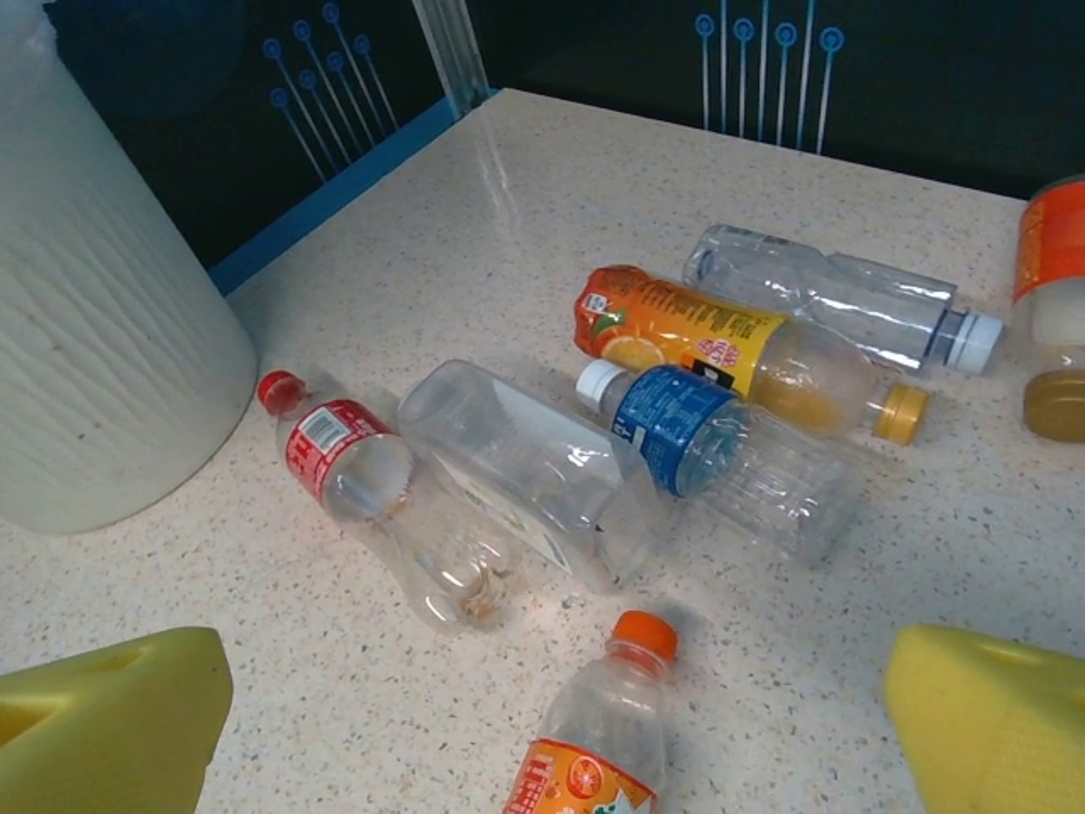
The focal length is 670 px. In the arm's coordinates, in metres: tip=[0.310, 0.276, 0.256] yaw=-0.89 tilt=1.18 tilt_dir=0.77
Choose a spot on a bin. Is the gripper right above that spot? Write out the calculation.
Bin: pixel (102, 340)
Spot straight below the gripper: below the image
Gap right in the image ≈ -0.294 m
Gap up in the image ≈ 0.251 m
Image right, in the arm's axes = (cos(yaw), sin(yaw)) = (cos(-0.89), sin(-0.89)) = (0.629, -0.777)
Image up, in the arm's axes = (-sin(yaw), cos(yaw)) = (0.777, 0.629)
Move = gap right * image right + gap up * image up = -0.294 * (0.629, -0.777) + 0.251 * (0.777, 0.629) = (0.010, 0.386) m
Target = tip + move = (0.310, 0.276) + (0.010, 0.386) = (0.320, 0.662) m
Length of the move = sqrt(0.010^2 + 0.386^2) = 0.386 m
Lined up (within 0.02 m)? 0.386 >= 0.02, so no
